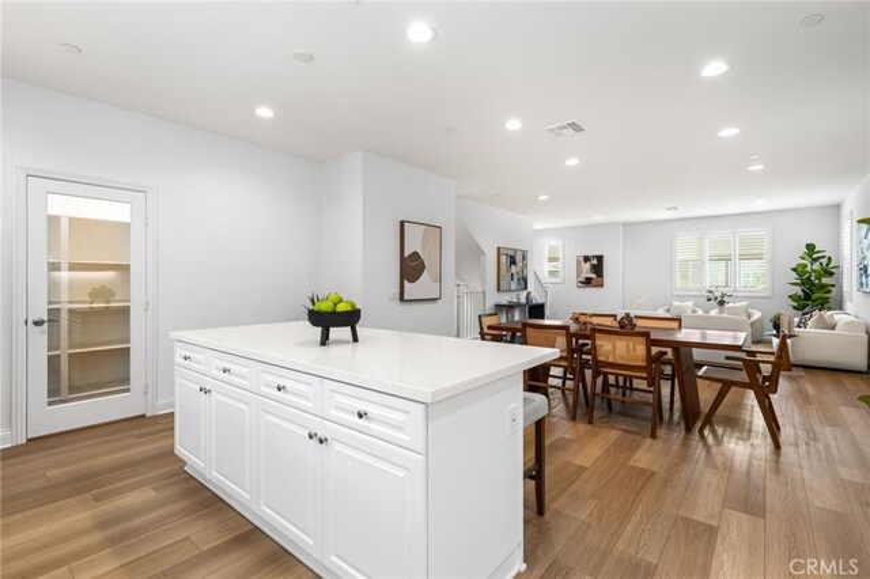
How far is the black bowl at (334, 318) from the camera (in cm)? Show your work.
Opposite edges: (307, 318), (360, 318)
Real size ≈ 27.4 cm
Size in the image = 360 − 307 = 53 px
Focal length ≈ 430 px
Distance = focal length × real size ÷ size in the image = 430 × 27.4 ÷ 53 = 222.3 cm
